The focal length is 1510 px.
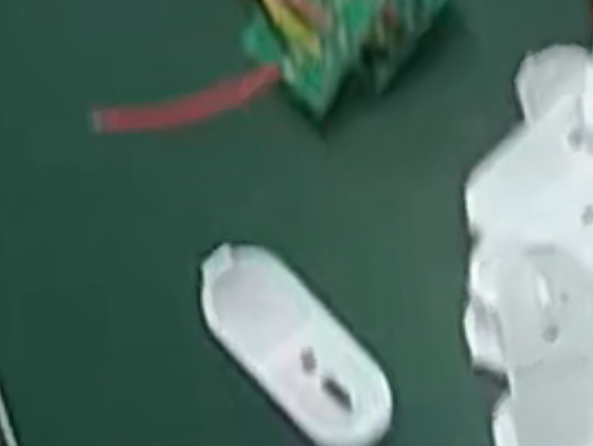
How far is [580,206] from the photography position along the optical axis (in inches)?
12.38

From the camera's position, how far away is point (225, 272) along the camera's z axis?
331 millimetres

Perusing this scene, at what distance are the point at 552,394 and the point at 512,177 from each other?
0.05 m

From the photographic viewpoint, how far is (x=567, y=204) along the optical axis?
0.32 meters

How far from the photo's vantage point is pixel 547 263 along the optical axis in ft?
1.01

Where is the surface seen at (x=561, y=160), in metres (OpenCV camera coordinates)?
(0.056, -0.013, 0.318)

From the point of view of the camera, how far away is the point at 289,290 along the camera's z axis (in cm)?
32.8

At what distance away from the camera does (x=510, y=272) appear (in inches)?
12.27

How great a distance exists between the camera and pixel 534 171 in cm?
32.0

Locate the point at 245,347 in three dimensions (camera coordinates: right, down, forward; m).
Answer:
(-0.011, 0.027, 0.327)

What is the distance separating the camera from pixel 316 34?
326mm

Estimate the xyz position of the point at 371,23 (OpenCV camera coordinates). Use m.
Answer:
(0.016, -0.042, 0.324)

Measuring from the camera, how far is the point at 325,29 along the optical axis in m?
0.33
